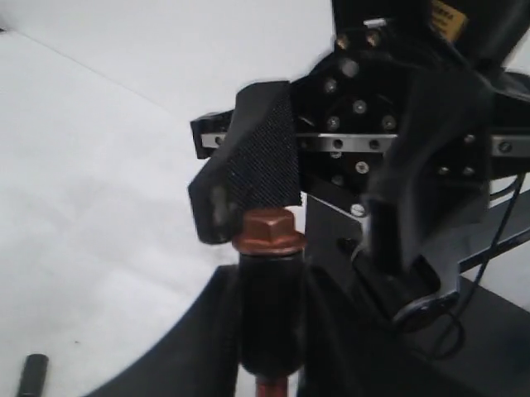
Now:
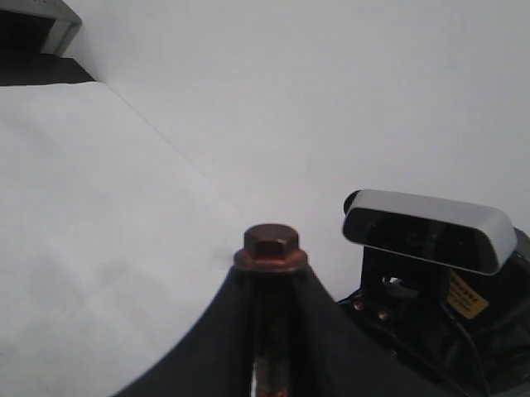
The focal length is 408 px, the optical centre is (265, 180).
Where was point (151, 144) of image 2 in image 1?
[136, 97]
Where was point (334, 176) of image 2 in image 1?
hidden
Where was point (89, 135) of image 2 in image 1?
[69, 102]
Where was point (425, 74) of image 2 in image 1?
out of view
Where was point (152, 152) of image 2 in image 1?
[138, 104]
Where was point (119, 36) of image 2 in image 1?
out of view
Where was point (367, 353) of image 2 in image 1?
on the gripper
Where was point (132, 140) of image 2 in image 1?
[116, 97]
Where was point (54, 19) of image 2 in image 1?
out of view
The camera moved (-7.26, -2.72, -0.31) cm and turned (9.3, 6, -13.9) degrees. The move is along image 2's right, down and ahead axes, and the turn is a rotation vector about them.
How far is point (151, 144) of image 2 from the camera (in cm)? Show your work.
In image 1: (136, 97)
Lens distortion: small
With the camera's turn undone = (136, 97) rotated by (-9.3, -6, 13.9) degrees = (108, 128)
Shift in x = 108 - 151 = -43 px
Pixels from centre = 108 - 265 = -157 px
Depth = (focal length × move right - pixels from centre × move ahead) / shift = (408 × (-7.26) - (-157) × (-0.31)) / (-43) = (-2962.08 - 48.67) / (-43) = -3010.75 / (-43) = 70.0 cm
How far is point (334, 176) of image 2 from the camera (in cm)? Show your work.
In image 1: hidden, so can't triangulate
Estimated depth ≈ 67.3 cm
